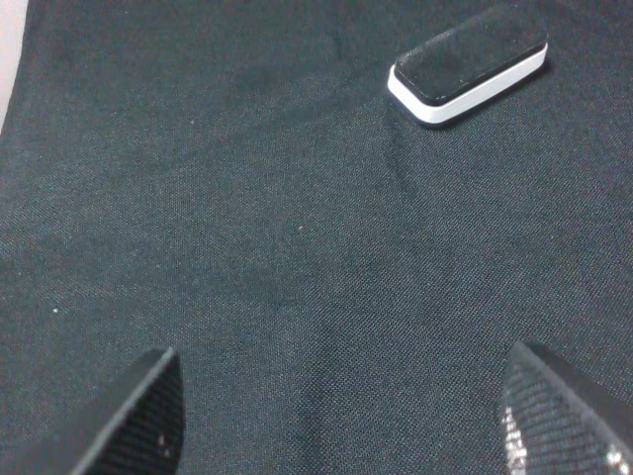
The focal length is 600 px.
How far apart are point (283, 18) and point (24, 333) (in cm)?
33.0

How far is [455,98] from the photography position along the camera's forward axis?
0.450 meters

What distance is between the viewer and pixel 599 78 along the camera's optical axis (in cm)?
47.4

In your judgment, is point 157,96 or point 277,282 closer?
point 277,282

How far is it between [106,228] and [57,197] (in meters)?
0.048

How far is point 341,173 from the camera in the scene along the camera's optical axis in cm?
43.5

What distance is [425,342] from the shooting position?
36.3cm

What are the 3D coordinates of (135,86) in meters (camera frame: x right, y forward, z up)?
(-0.145, 0.491, 0.120)

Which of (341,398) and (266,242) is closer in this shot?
(341,398)

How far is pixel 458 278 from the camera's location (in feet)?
1.265

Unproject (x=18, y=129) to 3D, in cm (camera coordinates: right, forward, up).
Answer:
(-23.0, 47.1, 8.2)

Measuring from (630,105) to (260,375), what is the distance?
13.39 inches

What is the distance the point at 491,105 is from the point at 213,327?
0.881ft

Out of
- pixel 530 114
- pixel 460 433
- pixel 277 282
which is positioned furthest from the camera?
pixel 530 114

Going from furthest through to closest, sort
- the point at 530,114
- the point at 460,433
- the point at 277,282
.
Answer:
the point at 530,114
the point at 277,282
the point at 460,433

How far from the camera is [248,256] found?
401mm

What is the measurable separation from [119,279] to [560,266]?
285mm

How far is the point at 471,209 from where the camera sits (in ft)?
1.357

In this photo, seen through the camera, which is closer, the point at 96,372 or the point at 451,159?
the point at 96,372

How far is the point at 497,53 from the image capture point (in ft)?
1.529

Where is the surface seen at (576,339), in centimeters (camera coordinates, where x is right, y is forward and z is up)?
(15.5, 36.1, -6.3)

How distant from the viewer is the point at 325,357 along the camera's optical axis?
0.361 m

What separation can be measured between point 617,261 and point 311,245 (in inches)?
7.74
